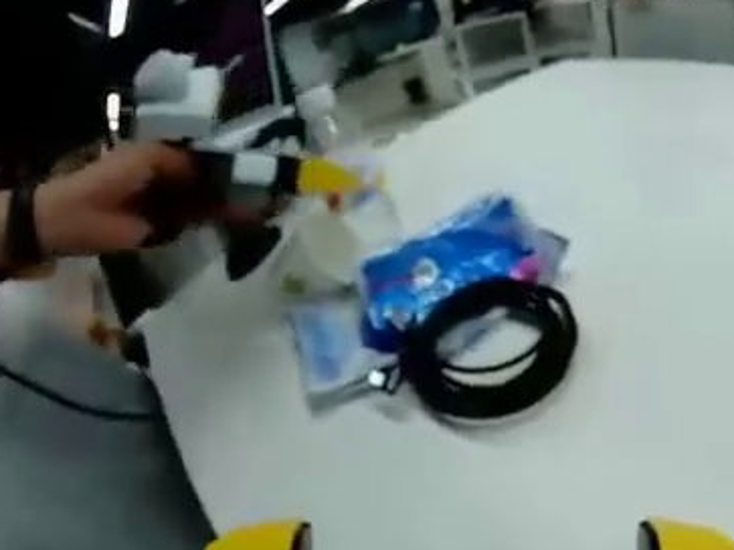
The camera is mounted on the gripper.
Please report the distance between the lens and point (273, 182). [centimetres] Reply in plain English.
It's roughly 31.1 cm from the lens.
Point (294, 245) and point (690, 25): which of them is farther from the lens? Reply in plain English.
Point (690, 25), by depth.
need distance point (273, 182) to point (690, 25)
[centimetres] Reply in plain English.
They're about 143.4 cm apart.
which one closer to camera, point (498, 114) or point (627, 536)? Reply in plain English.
Point (627, 536), it seems.
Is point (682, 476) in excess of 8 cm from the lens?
yes
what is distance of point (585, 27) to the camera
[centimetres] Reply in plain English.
It's about 230.2 cm away.
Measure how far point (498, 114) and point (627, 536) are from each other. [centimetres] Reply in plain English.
71.7 cm or so.
